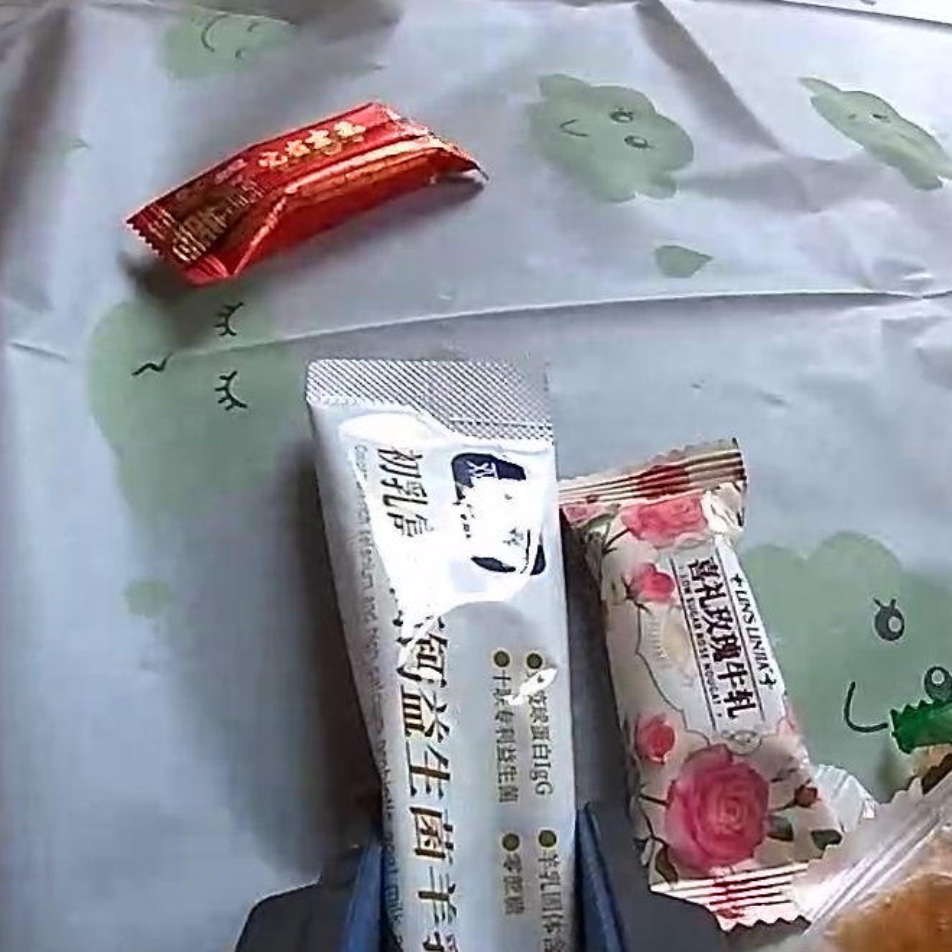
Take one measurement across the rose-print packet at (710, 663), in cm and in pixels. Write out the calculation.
Physical span ≈ 2.4 cm
Edge pixels: (613, 689), (771, 648)
Span in the image = √((771 - 613)² + (689 - 648)²) = 163 px
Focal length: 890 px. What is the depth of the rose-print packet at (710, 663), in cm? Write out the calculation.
Depth = focal length · physical span / span in the image = 890 · 2.4 / 163 = 13.1 cm
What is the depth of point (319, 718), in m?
0.133
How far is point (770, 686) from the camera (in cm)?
12.1
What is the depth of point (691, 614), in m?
0.128
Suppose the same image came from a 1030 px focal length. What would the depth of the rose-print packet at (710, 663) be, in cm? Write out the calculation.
Depth = focal length · physical span / span in the image = 1030 · 2.4 / 163 = 15.2 cm
